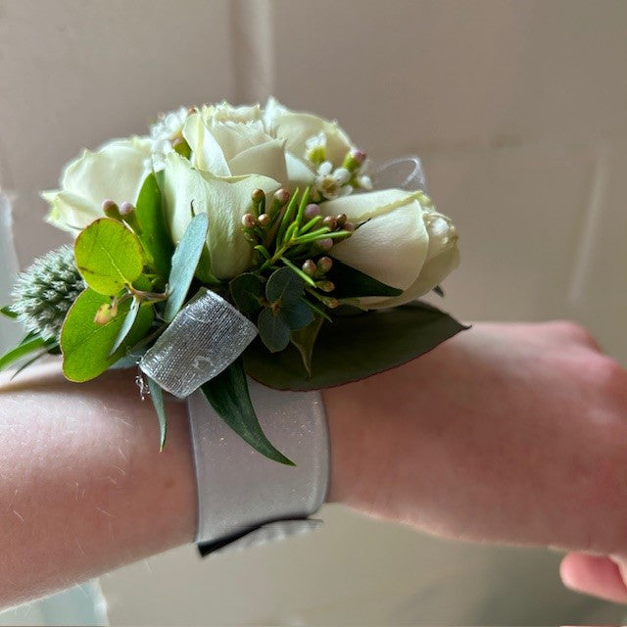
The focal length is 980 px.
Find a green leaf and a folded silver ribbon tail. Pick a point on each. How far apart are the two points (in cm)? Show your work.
Green leaf: at (356, 348), depth ≈ 29.1 cm
Folded silver ribbon tail: at (198, 345), depth ≈ 25.3 cm
Difference across the image ≈ 4.2 cm
Depth difference = 29.1 - 25.3 = 3.8 cm
Distance = √(difference across the image² + depth difference²) = √(4.2² + 3.8²) = 5.7 cm
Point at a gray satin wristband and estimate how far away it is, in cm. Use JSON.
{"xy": [254, 477], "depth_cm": 28.5}
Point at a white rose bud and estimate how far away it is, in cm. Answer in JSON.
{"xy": [396, 243], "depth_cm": 26.9}
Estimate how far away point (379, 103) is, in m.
0.388
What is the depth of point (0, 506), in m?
0.262
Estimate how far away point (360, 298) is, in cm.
27.9
